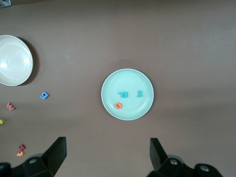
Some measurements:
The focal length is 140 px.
fingertips to the green plate @ (128, 94) along approach axis = 16 inches
gripper lateral delta to the green plate @ (128, 94) = Right: 2 inches
